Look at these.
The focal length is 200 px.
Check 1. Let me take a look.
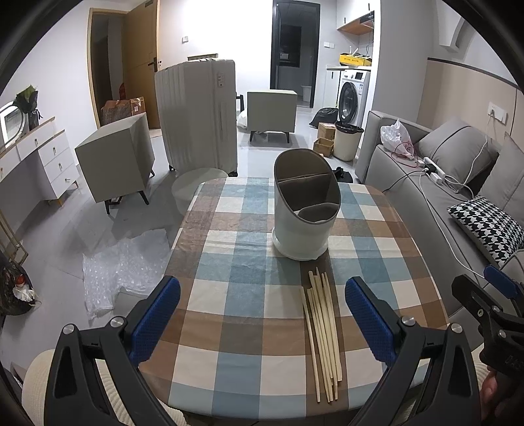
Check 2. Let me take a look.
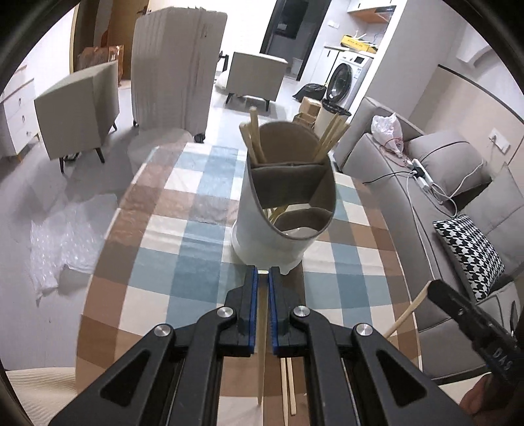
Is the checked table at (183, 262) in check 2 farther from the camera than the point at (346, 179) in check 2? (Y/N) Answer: N
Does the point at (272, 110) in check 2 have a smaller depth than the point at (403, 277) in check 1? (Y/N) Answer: N
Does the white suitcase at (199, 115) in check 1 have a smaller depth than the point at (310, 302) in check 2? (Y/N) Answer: N
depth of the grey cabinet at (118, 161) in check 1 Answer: approx. 759 mm
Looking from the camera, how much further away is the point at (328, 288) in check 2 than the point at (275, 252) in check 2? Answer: approx. 67 mm
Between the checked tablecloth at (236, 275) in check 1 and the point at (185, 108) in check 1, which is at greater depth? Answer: the point at (185, 108) in check 1
